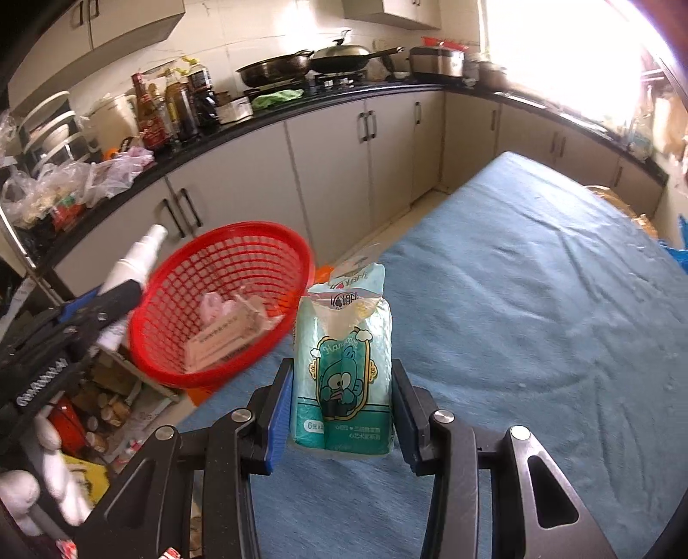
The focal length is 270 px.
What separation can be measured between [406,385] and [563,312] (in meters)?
0.192

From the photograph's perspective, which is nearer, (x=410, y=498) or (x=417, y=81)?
(x=410, y=498)

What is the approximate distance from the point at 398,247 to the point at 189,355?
0.816 ft

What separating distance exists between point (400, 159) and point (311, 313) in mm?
1298

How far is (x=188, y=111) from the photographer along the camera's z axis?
1.641 feet

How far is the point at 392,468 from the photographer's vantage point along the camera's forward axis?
0.411 ft

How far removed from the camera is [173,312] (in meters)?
0.280

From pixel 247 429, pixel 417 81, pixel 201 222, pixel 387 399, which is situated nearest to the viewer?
pixel 247 429

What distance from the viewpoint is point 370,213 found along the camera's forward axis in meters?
1.225

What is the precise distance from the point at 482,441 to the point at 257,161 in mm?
809

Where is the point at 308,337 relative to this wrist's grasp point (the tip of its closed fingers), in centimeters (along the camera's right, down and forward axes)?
(-1.5, -1.8, -1.2)

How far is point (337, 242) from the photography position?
1.160 metres

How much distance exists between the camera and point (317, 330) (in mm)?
119

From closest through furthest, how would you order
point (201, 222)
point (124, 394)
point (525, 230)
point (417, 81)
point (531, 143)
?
1. point (525, 230)
2. point (201, 222)
3. point (124, 394)
4. point (531, 143)
5. point (417, 81)

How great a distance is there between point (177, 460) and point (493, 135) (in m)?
1.699

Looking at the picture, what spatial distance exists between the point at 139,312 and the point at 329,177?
856 mm

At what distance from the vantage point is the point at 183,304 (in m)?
0.295

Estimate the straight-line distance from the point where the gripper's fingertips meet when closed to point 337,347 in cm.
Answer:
2.4

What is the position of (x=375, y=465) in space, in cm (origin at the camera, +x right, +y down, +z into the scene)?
(2.1, 9.6, 12.7)

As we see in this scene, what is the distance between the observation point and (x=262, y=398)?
89 mm

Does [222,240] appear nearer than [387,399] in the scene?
No

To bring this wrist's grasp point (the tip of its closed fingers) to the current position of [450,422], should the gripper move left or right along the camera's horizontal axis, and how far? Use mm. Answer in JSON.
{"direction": "right", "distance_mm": 34}

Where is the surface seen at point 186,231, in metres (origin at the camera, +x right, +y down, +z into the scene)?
(-0.421, -0.182, 0.625)

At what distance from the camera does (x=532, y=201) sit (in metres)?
0.286

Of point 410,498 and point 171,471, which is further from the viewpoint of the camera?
point 410,498

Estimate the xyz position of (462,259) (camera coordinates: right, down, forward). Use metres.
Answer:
(0.112, -0.034, 0.221)

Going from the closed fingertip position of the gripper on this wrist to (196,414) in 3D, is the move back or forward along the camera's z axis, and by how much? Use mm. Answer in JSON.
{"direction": "forward", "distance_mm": 23}
